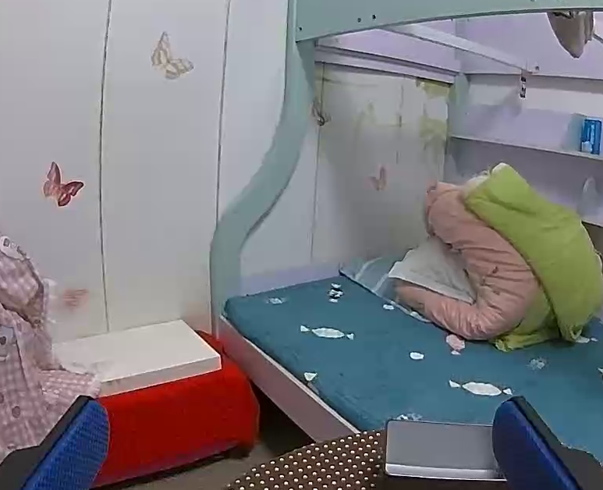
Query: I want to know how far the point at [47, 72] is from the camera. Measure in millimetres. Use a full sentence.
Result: The distance between the lens and the point at [47, 72] is 1194 millimetres.
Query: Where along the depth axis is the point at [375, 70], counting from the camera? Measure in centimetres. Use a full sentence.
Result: From where the picture was taken, the point at [375, 70] is about 183.0 centimetres away.
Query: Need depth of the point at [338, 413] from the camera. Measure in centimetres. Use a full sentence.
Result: The distance between the lens and the point at [338, 413] is 112.1 centimetres.
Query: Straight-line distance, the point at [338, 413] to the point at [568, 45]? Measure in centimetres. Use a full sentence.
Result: In the real scene, the point at [338, 413] and the point at [568, 45] are separated by 102.5 centimetres, point to point.
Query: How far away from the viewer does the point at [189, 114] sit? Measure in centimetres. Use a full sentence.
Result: In camera coordinates, the point at [189, 114] has a depth of 147.9 centimetres.
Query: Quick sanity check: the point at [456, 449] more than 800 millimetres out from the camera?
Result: no
